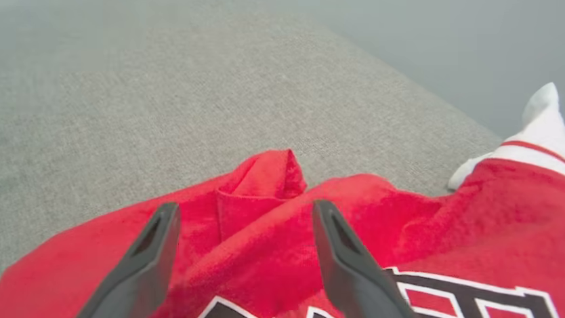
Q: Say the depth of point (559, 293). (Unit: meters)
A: It's roughly 0.133 m from the lens.
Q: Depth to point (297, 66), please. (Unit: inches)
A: 13.4 in from the camera.
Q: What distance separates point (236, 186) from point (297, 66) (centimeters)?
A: 19.1 cm
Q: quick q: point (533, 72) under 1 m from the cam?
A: yes
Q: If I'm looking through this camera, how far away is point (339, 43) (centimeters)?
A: The camera is 40.3 cm from point (339, 43).
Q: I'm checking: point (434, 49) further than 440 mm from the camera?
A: yes
